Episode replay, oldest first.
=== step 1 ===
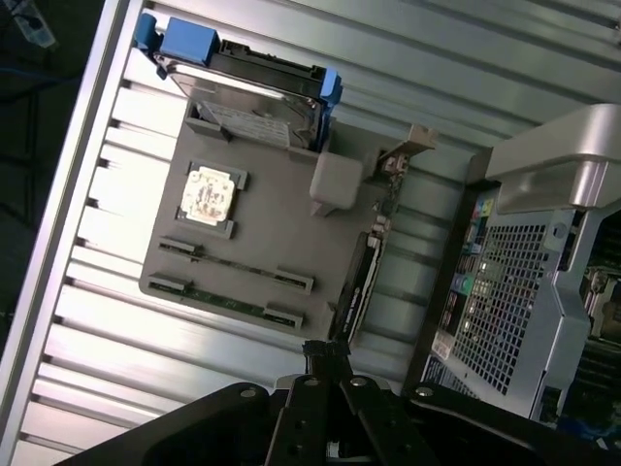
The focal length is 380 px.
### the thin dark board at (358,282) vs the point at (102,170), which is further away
The point at (102,170).

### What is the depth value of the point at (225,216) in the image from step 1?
About 14 inches.

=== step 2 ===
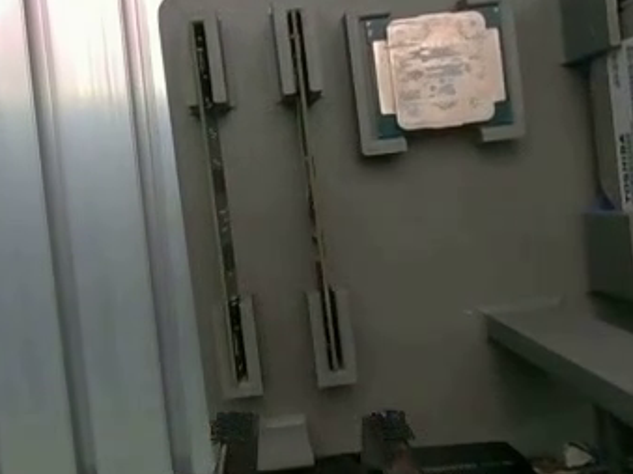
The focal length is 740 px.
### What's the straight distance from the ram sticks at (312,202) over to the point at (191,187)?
About 2 inches.

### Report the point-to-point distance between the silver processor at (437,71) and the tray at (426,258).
About 3 inches.

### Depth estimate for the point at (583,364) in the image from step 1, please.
About 14 inches.

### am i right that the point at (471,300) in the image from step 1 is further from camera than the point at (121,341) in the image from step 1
No.

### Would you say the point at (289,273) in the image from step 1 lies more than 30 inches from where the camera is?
No.

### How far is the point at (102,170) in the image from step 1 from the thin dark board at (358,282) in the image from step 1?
About 11 inches.

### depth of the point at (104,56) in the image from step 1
About 14 inches.

